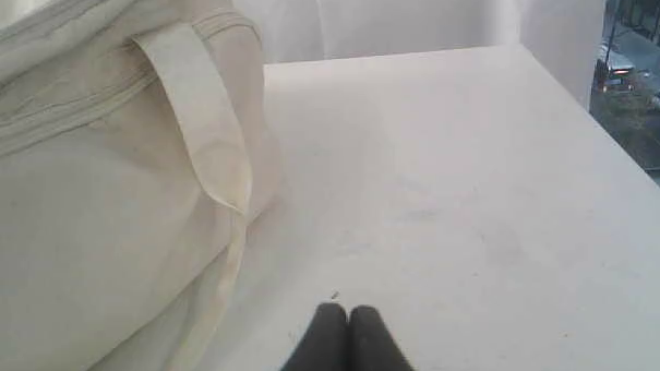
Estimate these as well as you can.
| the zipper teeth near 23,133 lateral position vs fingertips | left: 6.0 in |
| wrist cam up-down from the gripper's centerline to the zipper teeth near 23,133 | up: 0.5 in |
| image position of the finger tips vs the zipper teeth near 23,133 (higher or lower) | lower |
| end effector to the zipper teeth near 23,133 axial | 6.1 in |
